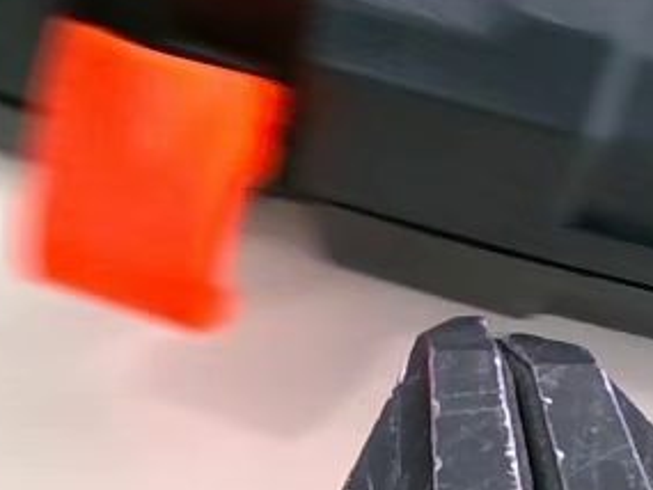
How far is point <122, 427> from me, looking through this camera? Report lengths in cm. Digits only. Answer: 15.6
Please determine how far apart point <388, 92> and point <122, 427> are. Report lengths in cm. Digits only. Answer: 7.4
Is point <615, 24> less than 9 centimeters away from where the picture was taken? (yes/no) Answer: no
